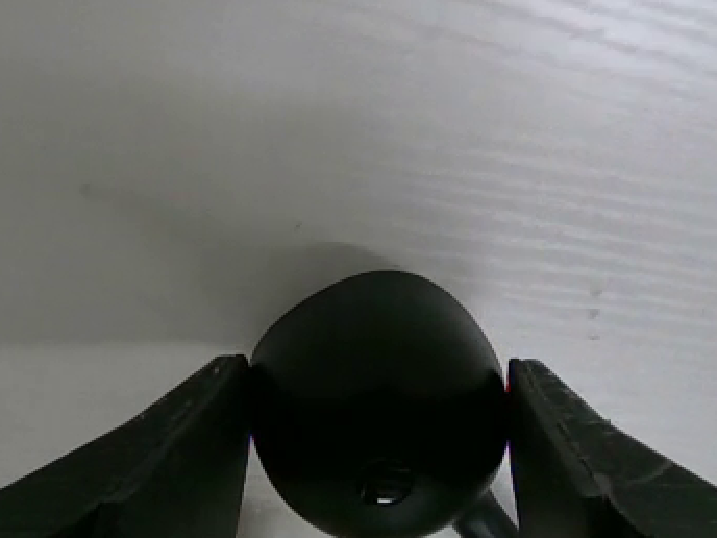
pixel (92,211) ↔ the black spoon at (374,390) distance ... 2.4 inches.
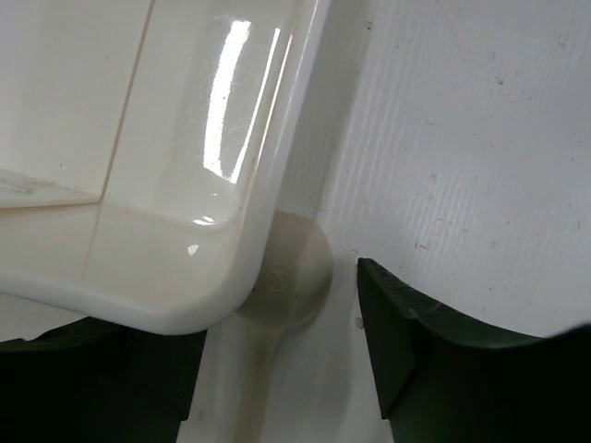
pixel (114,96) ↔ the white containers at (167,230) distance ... 2.2 inches.
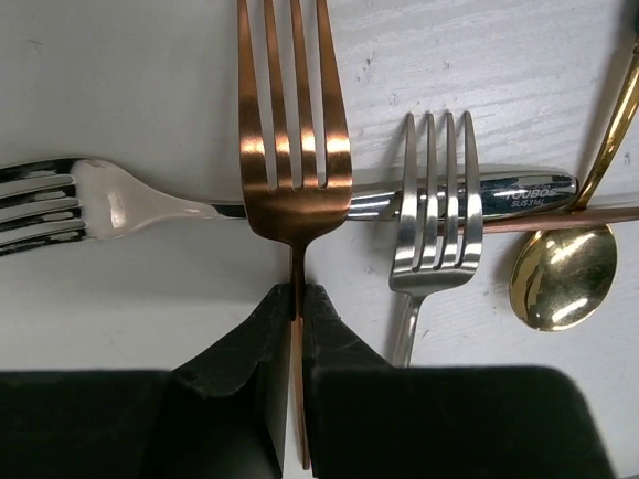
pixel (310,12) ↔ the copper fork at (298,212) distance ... 1.9 inches.
